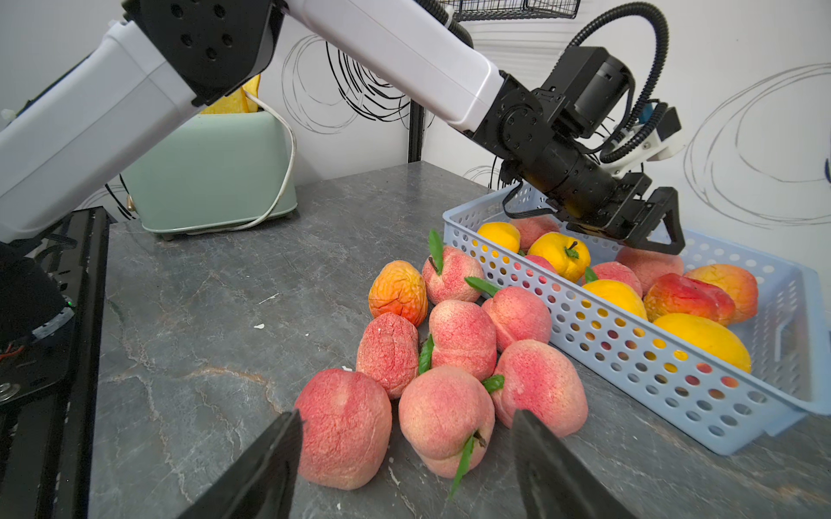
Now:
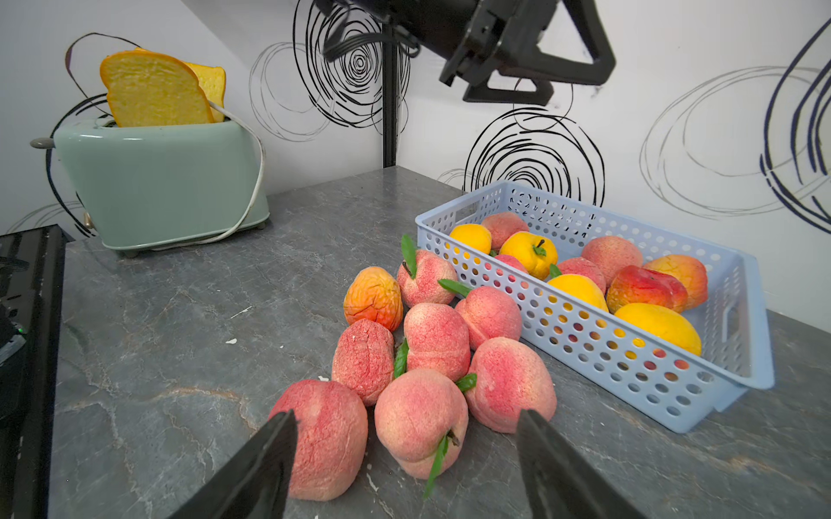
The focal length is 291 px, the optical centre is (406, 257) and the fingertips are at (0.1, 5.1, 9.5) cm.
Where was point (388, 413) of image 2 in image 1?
[413, 408]
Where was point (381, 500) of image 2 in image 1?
[402, 494]
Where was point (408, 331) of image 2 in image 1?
[434, 327]
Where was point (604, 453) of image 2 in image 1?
[637, 469]
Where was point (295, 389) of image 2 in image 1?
[323, 376]
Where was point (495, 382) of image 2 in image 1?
[525, 385]
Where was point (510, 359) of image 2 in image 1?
[541, 362]
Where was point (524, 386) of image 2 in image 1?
[555, 392]
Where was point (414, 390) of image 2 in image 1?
[441, 387]
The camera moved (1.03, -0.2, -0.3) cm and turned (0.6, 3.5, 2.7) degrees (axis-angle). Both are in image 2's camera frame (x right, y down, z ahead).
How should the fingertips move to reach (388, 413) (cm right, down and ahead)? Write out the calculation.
In image 1: (413, 408)
Lens distortion: small
Corrected for the turn = (413, 408) rotated by (-0.6, -3.5, -2.7) degrees = (402, 412)
Shift in x = 402 − 388 = 14 px
Pixels from centre = 402 − 406 = -4 px
Depth = (focal length × move right − pixels from centre × move ahead) ÷ shift = (291 × 1.03 − (-4) × (-0.3)) ÷ 14 = (299.73 − 1.2) ÷ 14 = 298.53 ÷ 14 = 21.3 cm
Right of the camera ≈ -1.3 cm
Down from the camera ≈ 10.7 cm
Offset = (right, down, depth) − fingertips = (-1.3, 10.7, 21.3) − (0.1, 5.1, 9.5) = (-1.4, 5.6, 11.8) cm
Would closing now pinch that exact spot? no
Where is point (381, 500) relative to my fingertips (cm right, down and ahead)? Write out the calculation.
In image 1: (402, 494)
Lens distortion: small
Corrected for the turn = (402, 494) rotated by (-0.6, -3.5, -2.7) degrees = (395, 500)
Shift in x = 395 − 381 = 14 px
Pixels from centre = 395 − 406 = -11 px
Depth = (focal length × move right − pixels from centre × move ahead) ÷ shift = (291 × 1.03 − (-11) × (-0.3)) ÷ 14 = (299.73 − 3.3) ÷ 14 = 296.43 ÷ 14 = 21.2 cm
Right of the camera ≈ -1.9 cm
Down from the camera ≈ 16.5 cm
Offset = (right, down, depth) − fingertips = (-1.9, 16.5, 21.2) − (0.1, 5.1, 9.5) = (-2.0, 11.4, 11.7) cm
Would closing now pinch that exact spot? no
